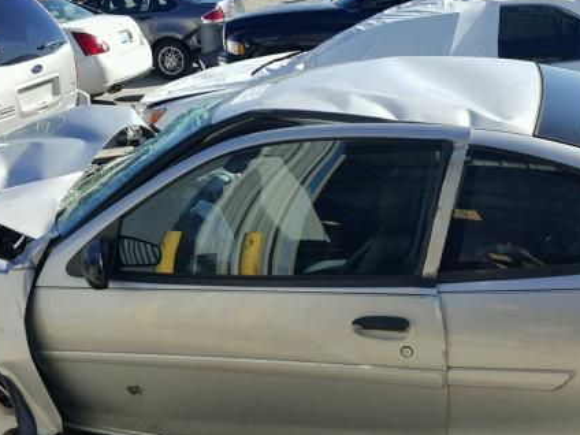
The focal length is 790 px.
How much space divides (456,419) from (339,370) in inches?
15.8

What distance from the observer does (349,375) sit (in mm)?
2605

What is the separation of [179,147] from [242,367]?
0.81m

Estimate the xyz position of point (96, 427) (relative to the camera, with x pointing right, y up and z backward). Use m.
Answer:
(-0.74, -0.80, -3.01)

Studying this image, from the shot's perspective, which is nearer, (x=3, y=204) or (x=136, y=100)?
(x=3, y=204)

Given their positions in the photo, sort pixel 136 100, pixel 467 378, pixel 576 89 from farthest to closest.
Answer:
pixel 136 100, pixel 576 89, pixel 467 378

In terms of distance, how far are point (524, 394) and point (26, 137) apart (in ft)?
10.3

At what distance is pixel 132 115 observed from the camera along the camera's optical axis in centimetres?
463

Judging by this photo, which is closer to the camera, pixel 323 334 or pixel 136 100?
pixel 323 334

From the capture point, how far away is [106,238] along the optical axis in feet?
9.13

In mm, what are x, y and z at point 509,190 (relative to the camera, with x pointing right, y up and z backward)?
(702, 87, -2570)

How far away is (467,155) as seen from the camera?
258 cm

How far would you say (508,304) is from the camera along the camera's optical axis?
2.47 meters

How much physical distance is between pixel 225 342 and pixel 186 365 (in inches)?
7.1

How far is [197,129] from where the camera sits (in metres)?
2.86

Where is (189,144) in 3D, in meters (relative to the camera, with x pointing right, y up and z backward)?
(-0.36, 0.26, -2.82)

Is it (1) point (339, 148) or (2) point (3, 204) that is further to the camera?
(2) point (3, 204)

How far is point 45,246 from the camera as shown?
113 inches

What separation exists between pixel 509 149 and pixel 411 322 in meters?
0.64

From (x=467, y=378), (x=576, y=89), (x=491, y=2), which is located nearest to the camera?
(x=467, y=378)

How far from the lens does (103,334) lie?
9.16 ft

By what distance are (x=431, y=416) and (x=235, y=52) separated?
6180 mm
